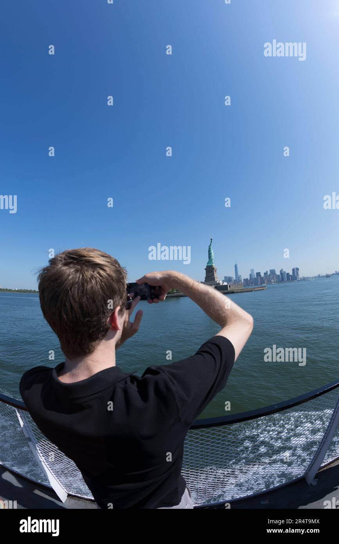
**Is the black t-shirt near 129,422 small enough across to fit a 100cm opening?
a. No b. Yes**
b. Yes

**Compute the depth of the black t-shirt near 129,422 in camera coordinates.
a. 69.9cm b. 98.5cm**
a. 69.9cm

